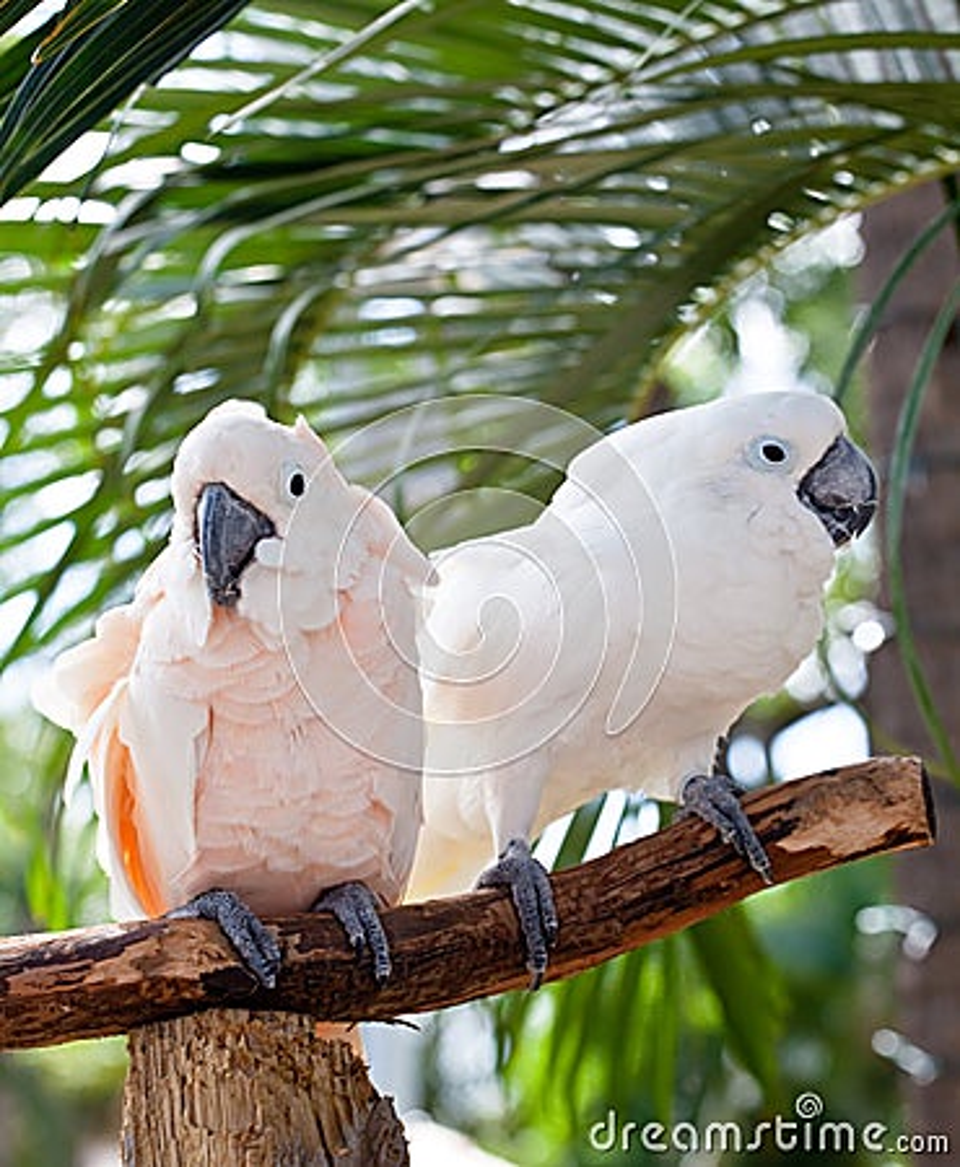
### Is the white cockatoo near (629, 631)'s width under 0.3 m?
Yes.

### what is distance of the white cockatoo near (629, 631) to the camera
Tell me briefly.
Maybe 1.24 m.

